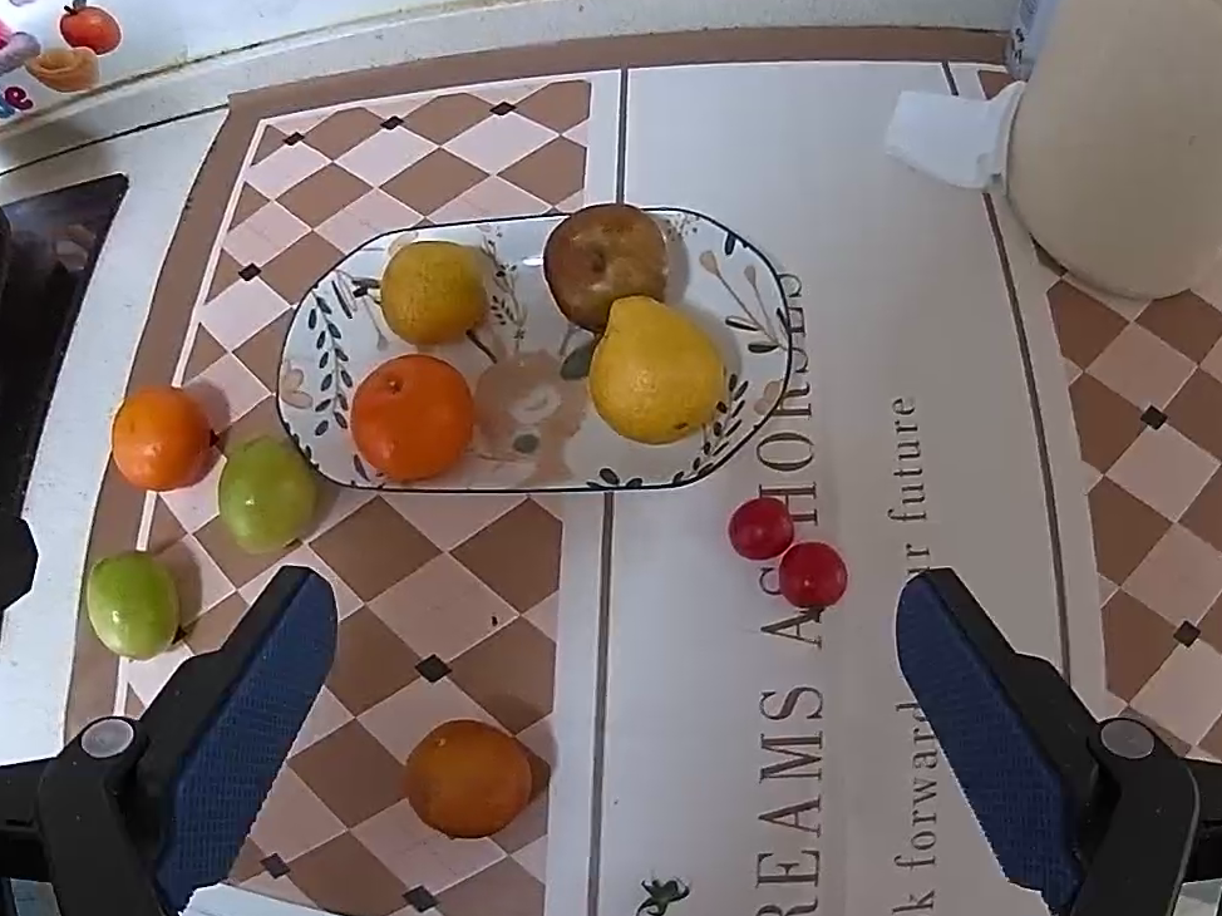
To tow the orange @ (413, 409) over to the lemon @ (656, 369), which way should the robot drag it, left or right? Right.
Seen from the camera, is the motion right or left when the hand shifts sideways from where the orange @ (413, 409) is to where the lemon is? Right.
